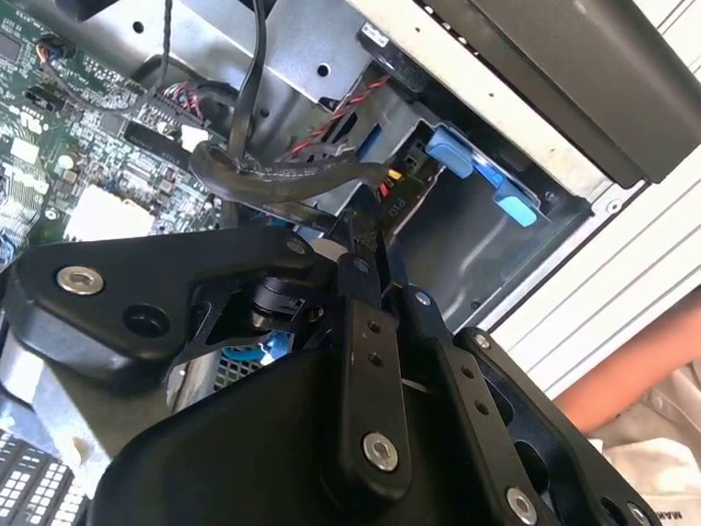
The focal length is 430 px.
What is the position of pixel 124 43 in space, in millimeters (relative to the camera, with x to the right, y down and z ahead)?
(-129, -125, 245)

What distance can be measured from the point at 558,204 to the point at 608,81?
0.047 metres

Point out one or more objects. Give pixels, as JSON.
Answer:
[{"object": "black wire", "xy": [280, 174]}]

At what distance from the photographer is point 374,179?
0.146m

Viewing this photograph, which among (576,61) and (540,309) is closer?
(576,61)

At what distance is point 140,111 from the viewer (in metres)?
0.253

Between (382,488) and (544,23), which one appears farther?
(544,23)

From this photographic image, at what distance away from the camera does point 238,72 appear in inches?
10.13

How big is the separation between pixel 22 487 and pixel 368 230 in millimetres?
362

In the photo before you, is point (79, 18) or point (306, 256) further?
point (79, 18)

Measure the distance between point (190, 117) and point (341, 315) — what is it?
0.683ft

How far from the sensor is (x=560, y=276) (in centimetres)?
37.4

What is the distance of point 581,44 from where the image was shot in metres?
0.115

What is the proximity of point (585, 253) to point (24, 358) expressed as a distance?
1.280ft

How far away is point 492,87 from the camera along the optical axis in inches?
4.68

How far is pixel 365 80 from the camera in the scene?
0.597ft

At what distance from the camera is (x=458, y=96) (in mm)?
120

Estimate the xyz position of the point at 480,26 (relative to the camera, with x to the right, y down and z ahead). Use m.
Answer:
(0.033, -0.060, 0.110)
